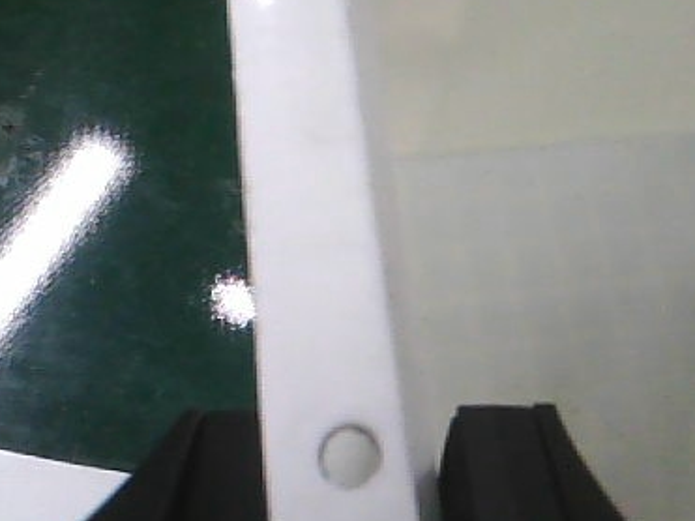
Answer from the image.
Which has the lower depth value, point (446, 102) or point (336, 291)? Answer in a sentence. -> When point (446, 102) and point (336, 291) are compared by distance to the camera, the closer is point (336, 291).
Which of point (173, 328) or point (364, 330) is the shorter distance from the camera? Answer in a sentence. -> Out of point (173, 328) and point (364, 330), closest to the camera is point (364, 330).
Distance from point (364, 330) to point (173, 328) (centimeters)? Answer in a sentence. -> The 3D distance between point (173, 328) and point (364, 330) comes to 35 centimetres.
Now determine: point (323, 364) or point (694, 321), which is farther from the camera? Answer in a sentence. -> In this photo, of point (323, 364) and point (694, 321), the more distant one is point (694, 321).
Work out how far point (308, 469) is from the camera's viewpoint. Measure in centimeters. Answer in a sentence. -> The estimated depth of point (308, 469) from the camera is 8 centimetres.
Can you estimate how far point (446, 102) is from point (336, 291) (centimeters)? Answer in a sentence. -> In the real scene, point (336, 291) and point (446, 102) are separated by 24 centimetres, point to point.
